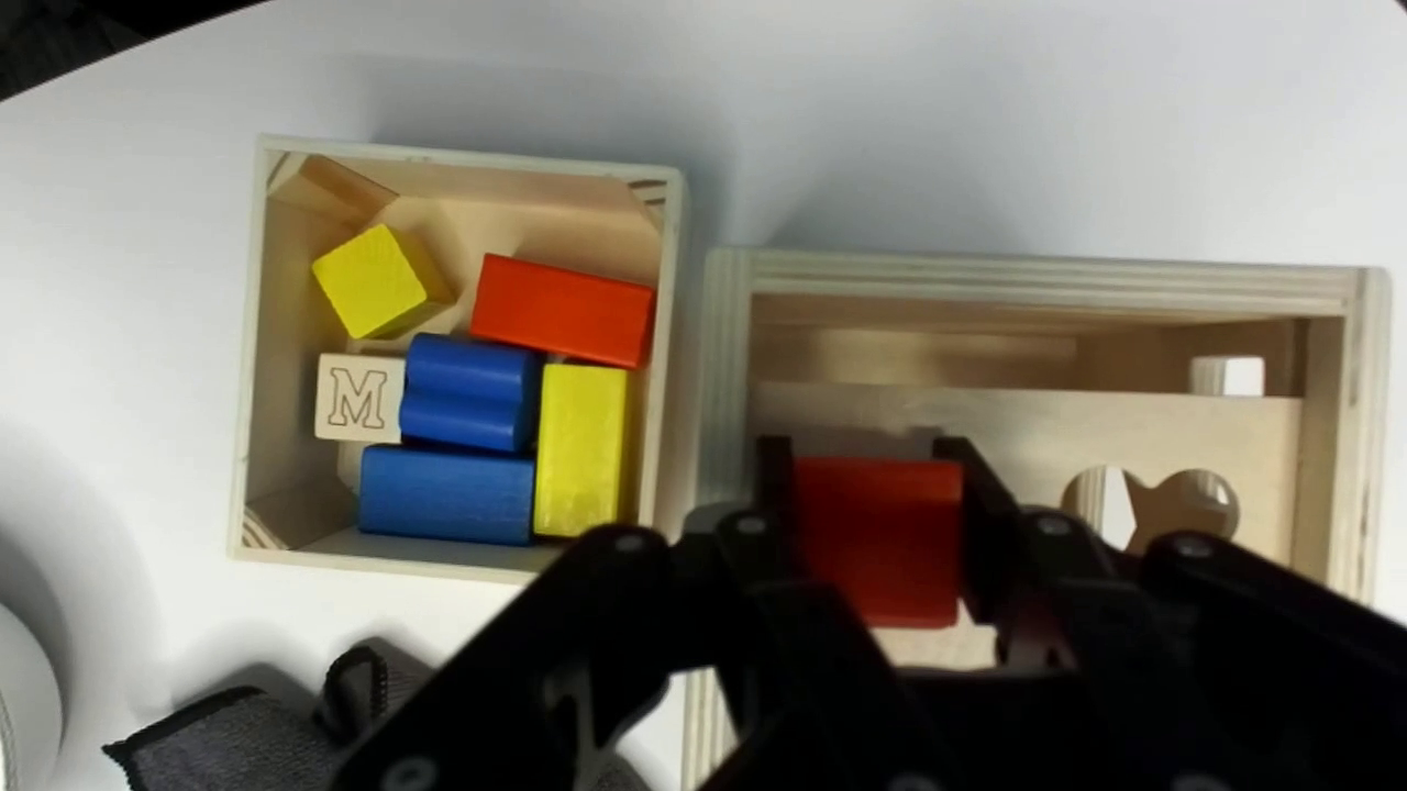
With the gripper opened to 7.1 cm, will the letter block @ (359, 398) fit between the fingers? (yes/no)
yes
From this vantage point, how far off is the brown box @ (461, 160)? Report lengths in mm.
roughly 249 mm
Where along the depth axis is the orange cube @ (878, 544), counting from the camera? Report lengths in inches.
roughly 5.6 in
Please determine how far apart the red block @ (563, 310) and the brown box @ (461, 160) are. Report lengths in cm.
roughly 5.8 cm
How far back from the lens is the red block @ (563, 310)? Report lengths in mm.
roughly 278 mm
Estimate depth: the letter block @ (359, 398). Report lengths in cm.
roughly 28.2 cm
